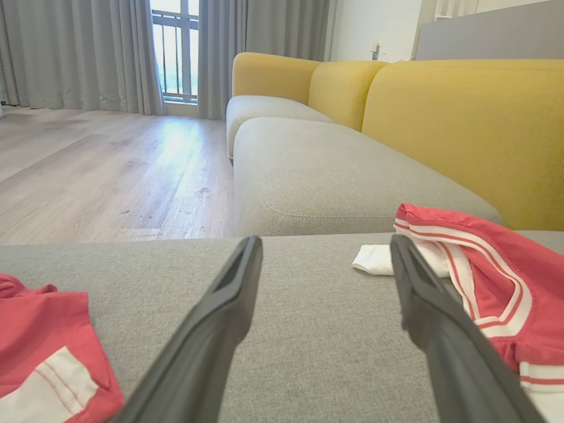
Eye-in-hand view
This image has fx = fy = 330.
Estimate the distance that separates the wooden floor @ [49, 171] and point [546, 48]. No need to be exact. Say it as you would aloud.

Two hundred eleven centimetres

How far from the camera would you say the wooden floor @ [49, 171] is? No need to be exact. Say it as you would aloud.

One hundred sixty-eight centimetres

Find the depth of point [417, 396]. No need to be exact. Say it as you would aloud.

Twenty centimetres

What's the camera depth reading for point [449, 233]? No need to be exact. Say it as you would aloud.

Thirty-two centimetres

Point [546, 48] — depth? No need to be exact. Say it as you would aloud.

Ninety-four centimetres

Please compare point [99, 92] and point [290, 72] and say which is nearer to the camera.

Point [290, 72]

